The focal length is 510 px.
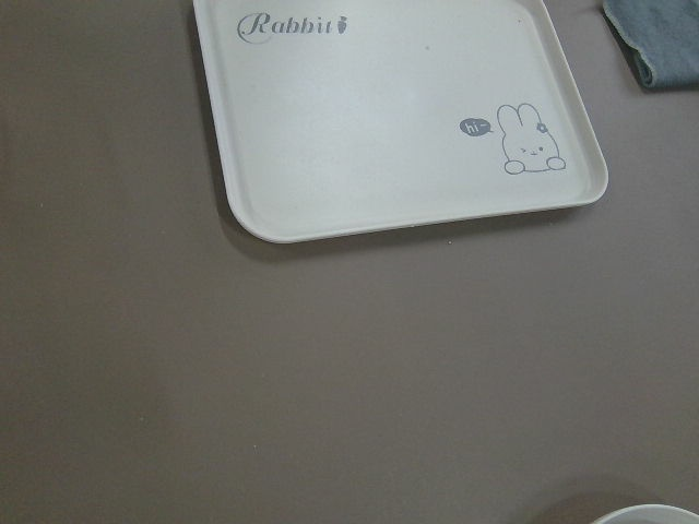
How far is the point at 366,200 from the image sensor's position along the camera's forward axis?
1.180 ft

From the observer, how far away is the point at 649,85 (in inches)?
18.87

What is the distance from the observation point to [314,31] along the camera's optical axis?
1.285 ft

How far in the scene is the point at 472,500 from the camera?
1.045 feet

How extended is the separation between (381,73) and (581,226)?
0.660 feet

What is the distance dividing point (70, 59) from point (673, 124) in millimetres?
511

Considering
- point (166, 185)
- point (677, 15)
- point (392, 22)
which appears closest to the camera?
point (166, 185)

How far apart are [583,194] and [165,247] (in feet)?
1.069

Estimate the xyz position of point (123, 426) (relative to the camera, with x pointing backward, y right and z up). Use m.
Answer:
(-0.277, -0.123, -0.088)

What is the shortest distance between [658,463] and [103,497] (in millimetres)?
366

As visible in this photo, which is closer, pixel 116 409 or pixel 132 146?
pixel 116 409

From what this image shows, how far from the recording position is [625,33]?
0.489 metres

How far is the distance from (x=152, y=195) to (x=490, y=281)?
0.785ft

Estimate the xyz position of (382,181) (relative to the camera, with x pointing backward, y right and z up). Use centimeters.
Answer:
(-36.8, 2.4, 6.0)

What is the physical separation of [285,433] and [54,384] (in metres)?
0.129

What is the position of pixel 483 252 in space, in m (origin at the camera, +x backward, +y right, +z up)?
(-0.376, 0.099, 0.009)

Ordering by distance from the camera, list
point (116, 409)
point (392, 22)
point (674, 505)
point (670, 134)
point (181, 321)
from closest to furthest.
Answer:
point (116, 409), point (181, 321), point (674, 505), point (392, 22), point (670, 134)

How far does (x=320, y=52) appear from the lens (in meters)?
0.387

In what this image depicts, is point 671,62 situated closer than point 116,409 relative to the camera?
No

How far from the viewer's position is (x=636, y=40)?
0.488 metres

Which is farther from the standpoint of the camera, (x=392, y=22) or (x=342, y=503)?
(x=392, y=22)

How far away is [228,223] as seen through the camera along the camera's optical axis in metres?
0.328

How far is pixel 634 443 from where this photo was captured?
0.364m
